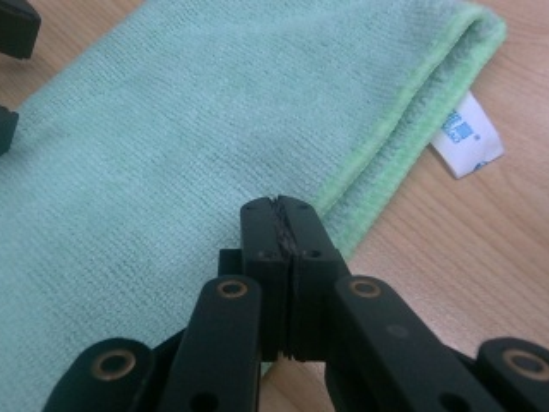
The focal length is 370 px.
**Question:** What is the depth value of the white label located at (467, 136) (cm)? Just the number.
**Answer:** 13.6

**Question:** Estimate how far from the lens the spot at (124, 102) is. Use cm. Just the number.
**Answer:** 12.8

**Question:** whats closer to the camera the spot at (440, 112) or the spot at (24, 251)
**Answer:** spot at (24, 251)

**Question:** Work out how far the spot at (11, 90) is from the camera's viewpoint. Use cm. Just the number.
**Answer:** 14.5

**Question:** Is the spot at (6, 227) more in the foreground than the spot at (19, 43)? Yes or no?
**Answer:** yes

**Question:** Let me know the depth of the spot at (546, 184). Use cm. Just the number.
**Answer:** 13.1

